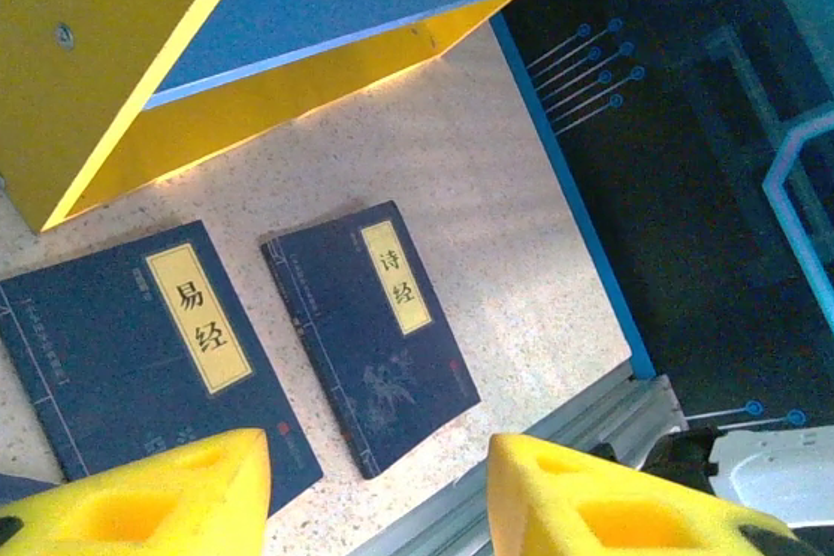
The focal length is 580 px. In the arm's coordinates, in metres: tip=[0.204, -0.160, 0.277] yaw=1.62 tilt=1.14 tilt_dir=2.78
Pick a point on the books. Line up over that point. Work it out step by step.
Books: pixel (138, 340)
Spot straight below the gripper: (5, 531)
Offset right in the picture ≈ 0.038 m
Offset up in the picture ≈ 0.100 m
Picture right, in the arm's axes = (cos(yaw), sin(yaw)) = (cos(1.62), sin(1.62)) = (-0.049, 0.999)
Picture up, in the arm's axes = (-sin(yaw), cos(yaw)) = (-0.999, -0.049)
Move = offset right × picture right + offset up × picture up = 0.038 × (-0.049, 0.999) + 0.100 × (-0.999, -0.049) = (-0.102, 0.033) m
Target = tip + move = (0.204, -0.160) + (-0.102, 0.033) = (0.102, -0.127) m
Distance to move = √((-0.102)² + 0.033²) = 0.107 m
Lined up to begin with (within 0.02 m)? 0.107 ≥ 0.02, so no
